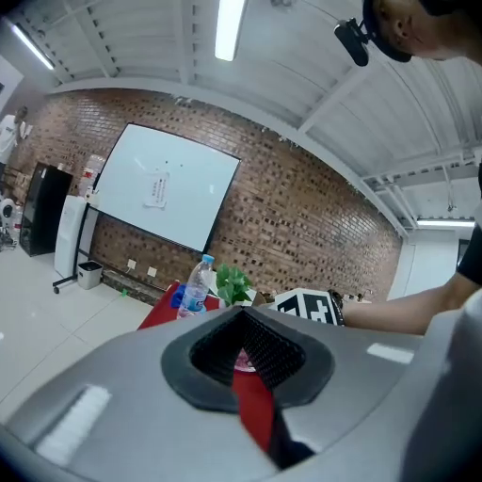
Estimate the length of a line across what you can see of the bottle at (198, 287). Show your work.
Actual size ≈ 6.4 cm
Endpoints: (186, 284), (208, 291)
Apparent size = √((208 − 186)² + (291 − 284)²) = 23 px
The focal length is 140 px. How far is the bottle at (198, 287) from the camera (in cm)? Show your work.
Depth = focal length × actual size / apparent size = 140 × 6.4 / 23 = 39.0 cm
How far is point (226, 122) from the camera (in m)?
1.428
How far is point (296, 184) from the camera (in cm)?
162.7
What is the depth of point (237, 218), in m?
1.515
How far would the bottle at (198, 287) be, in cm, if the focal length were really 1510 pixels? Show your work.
Depth = focal length × actual size / apparent size = 1510 × 6.4 / 23 = 420.2 cm
